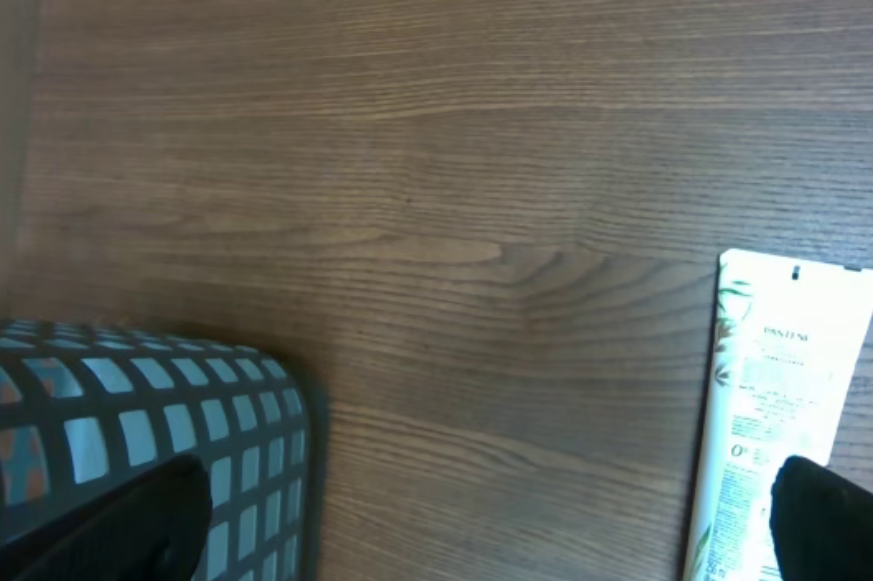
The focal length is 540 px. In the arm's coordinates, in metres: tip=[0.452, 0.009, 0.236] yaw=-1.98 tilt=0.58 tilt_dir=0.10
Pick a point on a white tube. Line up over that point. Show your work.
White tube: pixel (794, 306)
Spot straight below the gripper: (601, 371)
Gap right in the image ~ 0.102 m
Gap up in the image ~ 0.039 m
Image right, in the arm's axes = (cos(yaw), sin(yaw)) = (cos(-1.98), sin(-1.98)) = (-0.398, -0.917)
Image up, in the arm's axes = (-sin(yaw), cos(yaw)) = (0.917, -0.398)
Move = gap right * image right + gap up * image up = 0.102 * (-0.398, -0.917) + 0.039 * (0.917, -0.398) = (-0.005, -0.109) m
Target = tip + move = (0.452, 0.009) + (-0.005, -0.109) = (0.447, -0.100) m
Length of the move = sqrt((-0.005)**2 + (-0.109)**2) = 0.109 m
Lined up before the move (within 0.02 m)? 0.109 >= 0.02, so no
